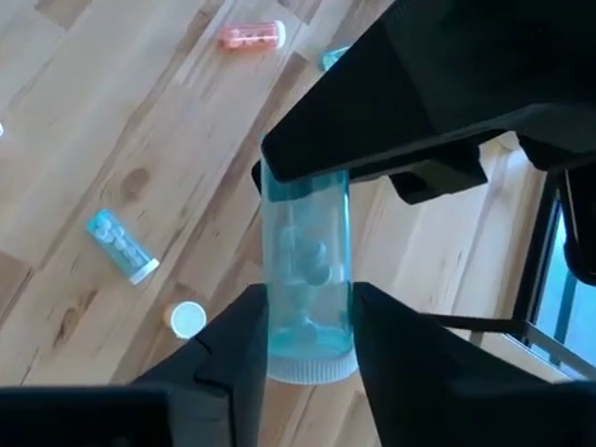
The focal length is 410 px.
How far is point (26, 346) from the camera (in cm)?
31.4
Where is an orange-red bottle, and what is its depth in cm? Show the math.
Pixel: (261, 36)
Edge pixels: (220, 37), (285, 33)
Size in the image = sqrt((285 - 220)**2 + (37 - 33)**2) = 65 px
Physical size ~ 7.1 cm
Distance from the camera = focal length * physical size / size in the image = 410 * 7.1 / 65 = 44.8 cm
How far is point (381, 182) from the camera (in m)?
0.484
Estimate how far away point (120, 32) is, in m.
0.383
